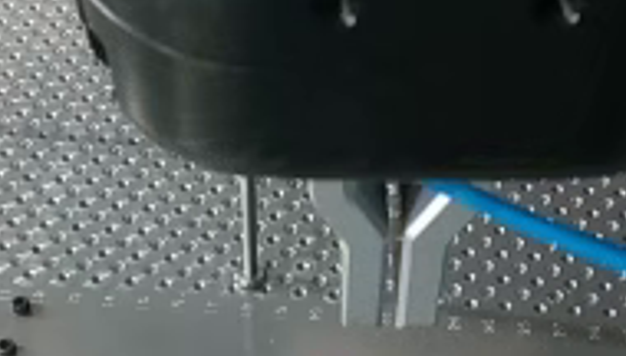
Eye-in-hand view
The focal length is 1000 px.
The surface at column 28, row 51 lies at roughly 0.740 metres from the camera.
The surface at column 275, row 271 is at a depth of 0.596 metres.
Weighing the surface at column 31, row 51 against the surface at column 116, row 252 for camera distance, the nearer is the surface at column 116, row 252.
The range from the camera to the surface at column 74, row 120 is 0.687 metres.
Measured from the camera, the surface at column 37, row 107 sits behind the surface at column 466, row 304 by 0.112 metres.
